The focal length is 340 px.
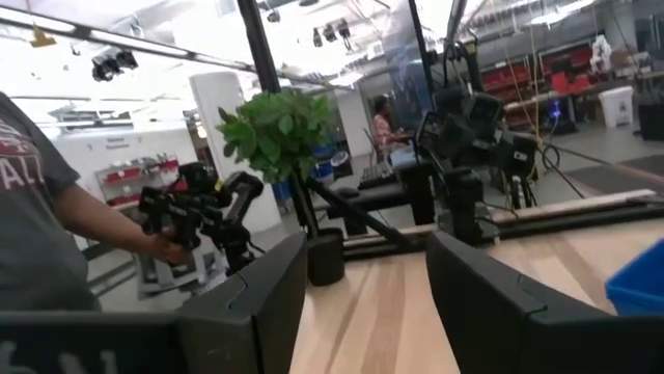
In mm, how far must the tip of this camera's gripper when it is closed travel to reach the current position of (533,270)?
576

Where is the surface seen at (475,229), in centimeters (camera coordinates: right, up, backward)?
(30.7, -8.6, -73.0)

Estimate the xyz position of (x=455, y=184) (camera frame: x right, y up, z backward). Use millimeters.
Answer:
(258, 11, -715)

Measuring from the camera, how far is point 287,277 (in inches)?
2.97

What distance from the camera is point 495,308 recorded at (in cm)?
6.8

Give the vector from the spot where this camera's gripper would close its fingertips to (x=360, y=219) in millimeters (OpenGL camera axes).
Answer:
(55, -59, -753)

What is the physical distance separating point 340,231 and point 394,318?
288 millimetres

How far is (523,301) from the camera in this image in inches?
2.47

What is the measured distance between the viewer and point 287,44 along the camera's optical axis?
507.9 cm

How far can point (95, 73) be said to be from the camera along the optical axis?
14.486 ft

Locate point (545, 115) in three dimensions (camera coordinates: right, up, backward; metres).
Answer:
(2.943, 1.032, -4.663)

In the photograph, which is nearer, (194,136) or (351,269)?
(351,269)

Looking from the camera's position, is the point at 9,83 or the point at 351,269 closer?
the point at 351,269

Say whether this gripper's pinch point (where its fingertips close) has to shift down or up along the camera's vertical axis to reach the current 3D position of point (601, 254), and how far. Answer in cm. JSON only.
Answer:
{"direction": "down", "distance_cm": 9.0}

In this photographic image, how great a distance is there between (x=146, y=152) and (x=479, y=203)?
5.019m

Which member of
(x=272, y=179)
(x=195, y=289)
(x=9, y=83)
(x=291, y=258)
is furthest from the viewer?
(x=9, y=83)

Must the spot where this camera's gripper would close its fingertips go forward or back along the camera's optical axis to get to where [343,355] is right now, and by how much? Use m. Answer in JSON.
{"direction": "forward", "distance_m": 0.382}

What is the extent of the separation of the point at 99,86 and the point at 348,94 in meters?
3.418

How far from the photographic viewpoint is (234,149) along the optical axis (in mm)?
660

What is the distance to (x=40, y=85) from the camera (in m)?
4.187

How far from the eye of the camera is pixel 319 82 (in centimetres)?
519.0

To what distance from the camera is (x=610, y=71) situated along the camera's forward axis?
4414 millimetres

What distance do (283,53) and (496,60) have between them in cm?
307.3

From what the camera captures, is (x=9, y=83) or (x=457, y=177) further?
(x=9, y=83)

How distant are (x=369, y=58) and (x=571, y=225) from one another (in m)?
4.864

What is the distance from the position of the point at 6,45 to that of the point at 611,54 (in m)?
7.452

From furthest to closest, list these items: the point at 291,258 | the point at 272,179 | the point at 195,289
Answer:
the point at 195,289 > the point at 272,179 > the point at 291,258
